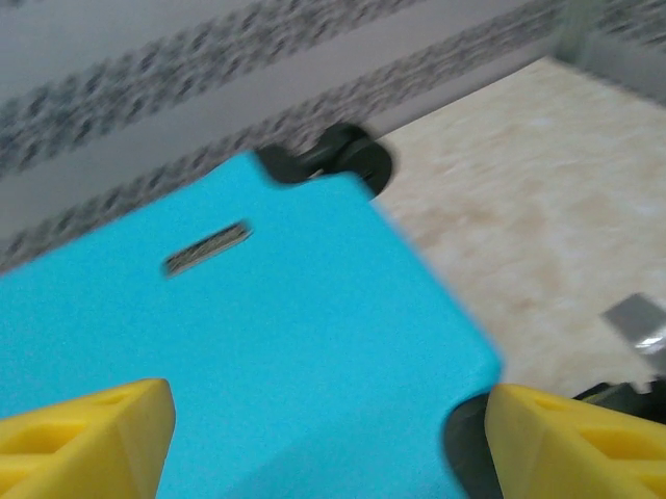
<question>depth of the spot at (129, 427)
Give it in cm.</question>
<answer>7.5</answer>
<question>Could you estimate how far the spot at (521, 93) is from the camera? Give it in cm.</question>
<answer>65.2</answer>
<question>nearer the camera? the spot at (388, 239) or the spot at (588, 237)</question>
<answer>spot at (388, 239)</answer>
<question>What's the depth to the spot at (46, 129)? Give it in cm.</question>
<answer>42.8</answer>
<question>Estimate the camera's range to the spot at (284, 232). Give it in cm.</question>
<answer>25.4</answer>
